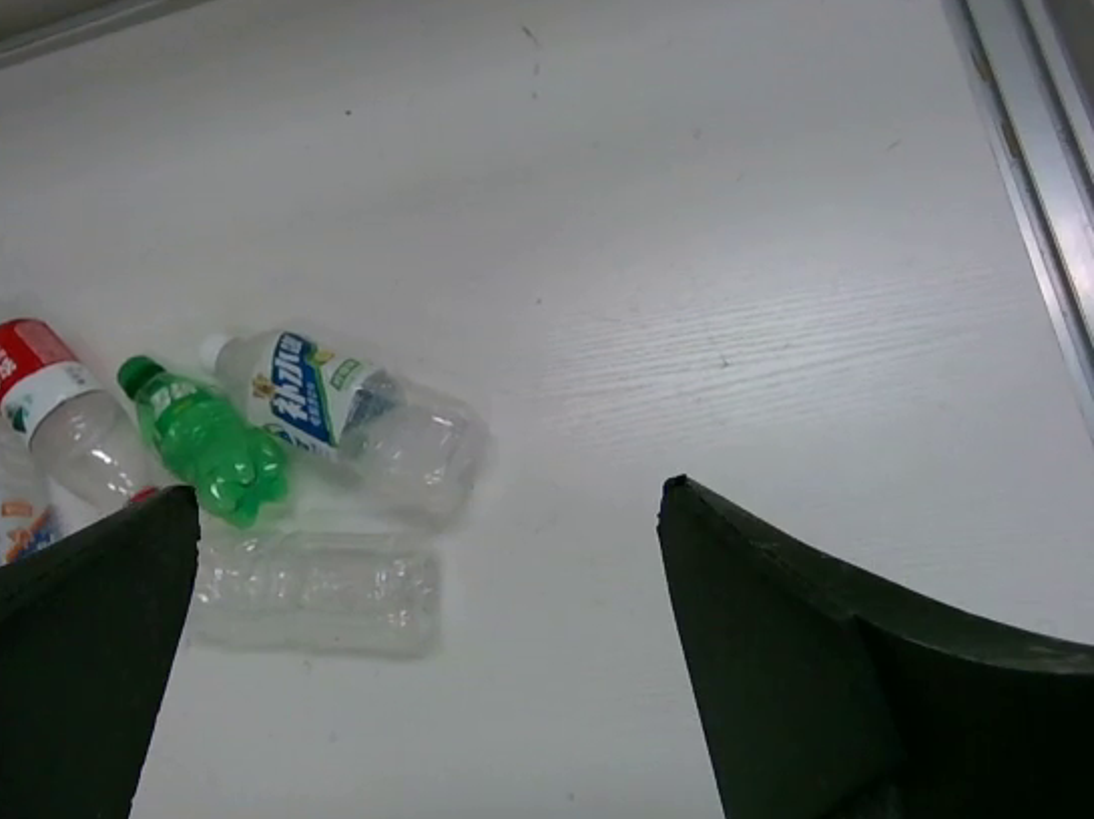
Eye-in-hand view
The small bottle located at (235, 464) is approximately 5.5 centimetres in width.
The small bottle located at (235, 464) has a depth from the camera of 48.8 centimetres.
